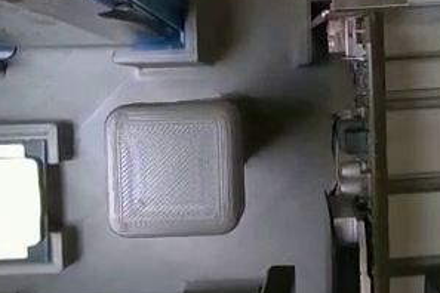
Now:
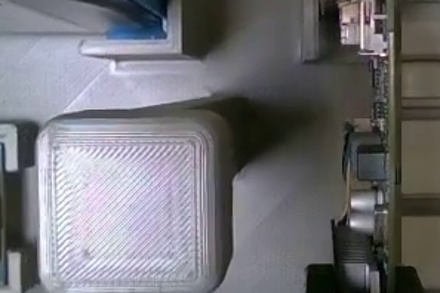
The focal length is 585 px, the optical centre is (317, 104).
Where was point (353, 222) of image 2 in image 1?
[343, 188]
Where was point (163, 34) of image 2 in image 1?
[181, 45]
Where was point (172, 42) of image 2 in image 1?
[190, 51]
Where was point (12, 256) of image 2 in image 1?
[54, 236]
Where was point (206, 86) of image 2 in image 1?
[216, 88]
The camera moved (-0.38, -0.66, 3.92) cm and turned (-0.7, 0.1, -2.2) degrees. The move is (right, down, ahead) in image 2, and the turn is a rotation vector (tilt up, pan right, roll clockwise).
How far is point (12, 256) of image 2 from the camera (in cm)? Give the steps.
Match in image 1: (54, 236)
Lens distortion: small
Corrected for the turn = (54, 236) rotated by (0.7, -0.1, 2.2) degrees = (49, 218)
Parallax in y = 218 − 256 = -38 px
Pixels from centre = 218 − 104 = 114 px
Depth = (focal length × move down − pixels from centre × move ahead) / parallax = (585 × (-0.66) − 114 × 3.92) / (-38) = (-386.1 − 446.88) / (-38) = -832.98 / (-38) = 21.9 cm
